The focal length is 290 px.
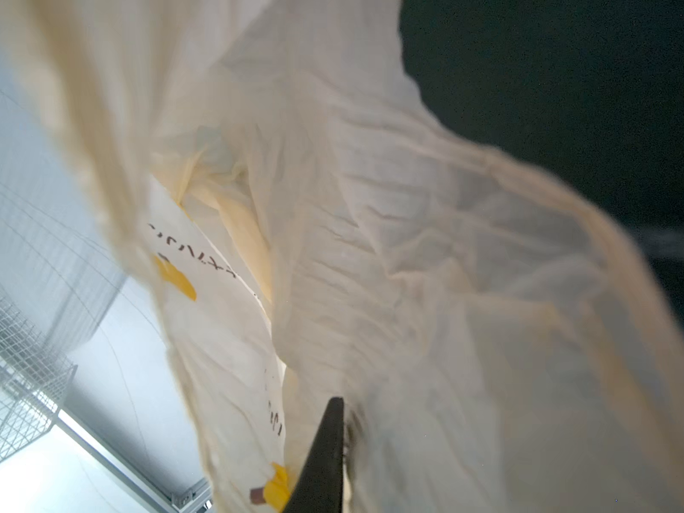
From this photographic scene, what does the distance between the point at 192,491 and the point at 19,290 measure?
0.482 metres

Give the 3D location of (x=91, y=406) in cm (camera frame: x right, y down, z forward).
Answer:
(-44.1, 24.6, 52.9)

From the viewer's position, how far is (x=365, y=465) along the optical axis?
106mm

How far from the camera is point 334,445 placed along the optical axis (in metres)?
0.072

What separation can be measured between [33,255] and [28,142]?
152mm

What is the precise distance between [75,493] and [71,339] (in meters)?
0.263

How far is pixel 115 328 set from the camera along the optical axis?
0.510 meters

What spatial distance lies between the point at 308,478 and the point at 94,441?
0.694 metres

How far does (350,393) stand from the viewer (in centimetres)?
12.0

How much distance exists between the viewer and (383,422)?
0.111 meters

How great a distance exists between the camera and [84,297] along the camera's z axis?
0.483 meters

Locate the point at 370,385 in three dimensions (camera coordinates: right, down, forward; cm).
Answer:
(1.2, 4.9, 11.7)

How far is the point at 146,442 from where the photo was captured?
1.914 ft

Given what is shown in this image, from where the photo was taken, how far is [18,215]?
0.423 meters

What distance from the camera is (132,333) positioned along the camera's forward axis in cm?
52.3

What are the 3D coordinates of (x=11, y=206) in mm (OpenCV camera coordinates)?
(-465, -67, 418)

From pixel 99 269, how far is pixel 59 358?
148 mm
